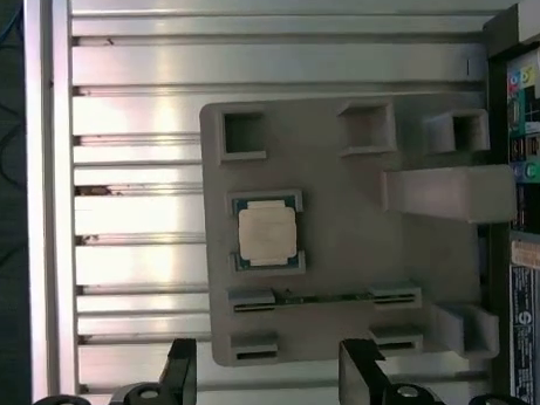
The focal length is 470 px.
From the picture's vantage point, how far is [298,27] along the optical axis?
1.201 feet

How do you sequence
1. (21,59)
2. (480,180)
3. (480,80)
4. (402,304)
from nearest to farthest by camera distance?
(480,180), (402,304), (480,80), (21,59)

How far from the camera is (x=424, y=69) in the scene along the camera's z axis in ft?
1.235

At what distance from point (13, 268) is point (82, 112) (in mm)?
954

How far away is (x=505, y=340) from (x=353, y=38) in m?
0.267

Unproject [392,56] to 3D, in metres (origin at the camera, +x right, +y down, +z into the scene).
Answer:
(0.099, -0.117, 0.374)

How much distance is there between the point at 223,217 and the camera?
1.179 ft

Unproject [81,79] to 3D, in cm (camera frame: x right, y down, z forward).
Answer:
(-14.9, -9.7, 35.2)

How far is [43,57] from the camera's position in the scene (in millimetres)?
348

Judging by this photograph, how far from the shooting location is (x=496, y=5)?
37.9cm

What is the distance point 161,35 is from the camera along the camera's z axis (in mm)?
357

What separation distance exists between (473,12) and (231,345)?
327 mm

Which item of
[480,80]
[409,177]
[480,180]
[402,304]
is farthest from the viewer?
[480,80]

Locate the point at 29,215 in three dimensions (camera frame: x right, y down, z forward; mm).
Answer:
(-188, 11, 353)

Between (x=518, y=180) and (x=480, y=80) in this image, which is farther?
(x=480, y=80)

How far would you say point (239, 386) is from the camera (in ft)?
1.238

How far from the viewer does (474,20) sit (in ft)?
1.240

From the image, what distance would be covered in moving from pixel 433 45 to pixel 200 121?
7.79 inches

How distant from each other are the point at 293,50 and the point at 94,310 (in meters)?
0.261

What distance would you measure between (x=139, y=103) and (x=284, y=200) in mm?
136

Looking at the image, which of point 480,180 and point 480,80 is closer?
point 480,180

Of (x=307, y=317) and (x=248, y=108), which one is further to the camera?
(x=307, y=317)

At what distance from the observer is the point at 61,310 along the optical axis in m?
0.359
